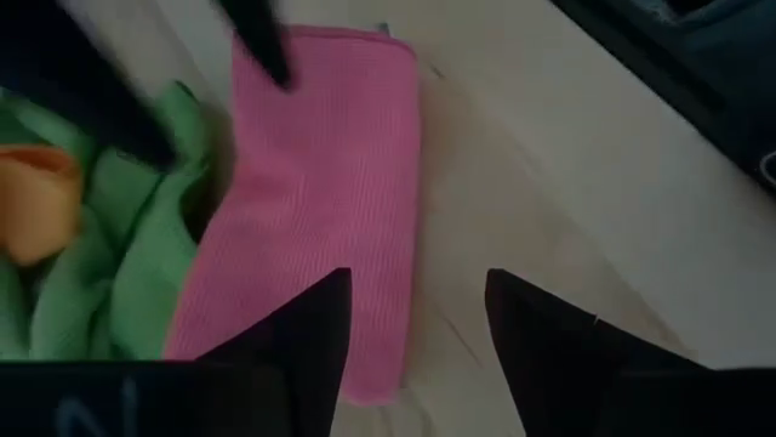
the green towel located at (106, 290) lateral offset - Left 14 cm
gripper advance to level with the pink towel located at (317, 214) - 5 cm
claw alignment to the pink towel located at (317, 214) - Left 4 cm, up 1 cm
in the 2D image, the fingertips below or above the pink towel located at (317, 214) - Below
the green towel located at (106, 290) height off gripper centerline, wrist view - Down 3 cm
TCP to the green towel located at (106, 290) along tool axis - 6 cm
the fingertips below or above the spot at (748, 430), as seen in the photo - Above
